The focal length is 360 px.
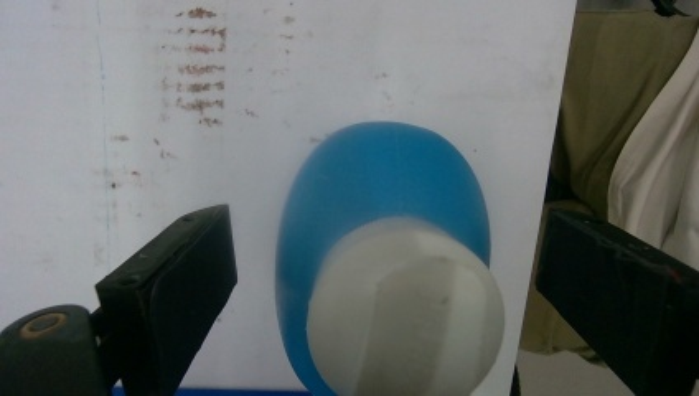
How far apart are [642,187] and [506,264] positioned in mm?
170

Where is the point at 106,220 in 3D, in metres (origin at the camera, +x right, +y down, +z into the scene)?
(-0.163, 0.015, 0.239)

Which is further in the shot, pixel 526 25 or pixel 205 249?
pixel 526 25

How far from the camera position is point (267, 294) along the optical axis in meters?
0.252

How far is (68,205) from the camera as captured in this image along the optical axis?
0.237 m

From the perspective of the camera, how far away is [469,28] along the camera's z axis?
22.9cm

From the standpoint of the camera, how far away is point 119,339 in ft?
0.203

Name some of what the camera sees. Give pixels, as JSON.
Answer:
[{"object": "white cap", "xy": [408, 314]}]

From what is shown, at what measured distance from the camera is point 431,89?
23.4cm

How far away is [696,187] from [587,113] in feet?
0.339

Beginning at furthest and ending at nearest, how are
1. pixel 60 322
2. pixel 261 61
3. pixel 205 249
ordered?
pixel 261 61 → pixel 205 249 → pixel 60 322

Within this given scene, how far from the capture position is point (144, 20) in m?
0.220

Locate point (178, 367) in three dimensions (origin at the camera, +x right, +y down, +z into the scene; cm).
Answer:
(-3.4, 3.4, 7.1)

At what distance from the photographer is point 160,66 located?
225 millimetres

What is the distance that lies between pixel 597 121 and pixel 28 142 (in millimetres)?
460

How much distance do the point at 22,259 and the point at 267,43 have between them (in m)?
0.222

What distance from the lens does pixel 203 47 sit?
224 mm

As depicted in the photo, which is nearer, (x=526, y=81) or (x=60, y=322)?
(x=60, y=322)
